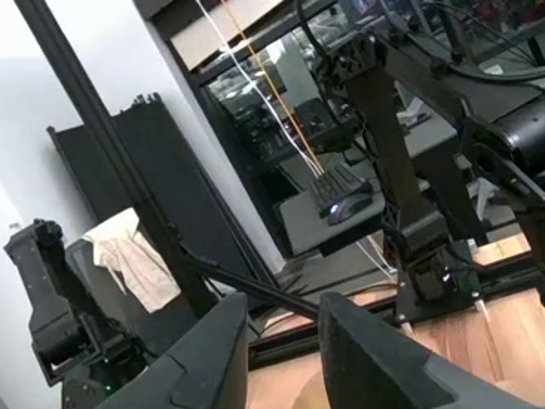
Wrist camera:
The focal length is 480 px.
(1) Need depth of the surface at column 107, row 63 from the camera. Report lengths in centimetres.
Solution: Maybe 357.2 cm.
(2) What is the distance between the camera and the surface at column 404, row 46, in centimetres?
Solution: About 49.5 cm from the camera.
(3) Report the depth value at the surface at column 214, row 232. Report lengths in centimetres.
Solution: Around 352.3 cm.
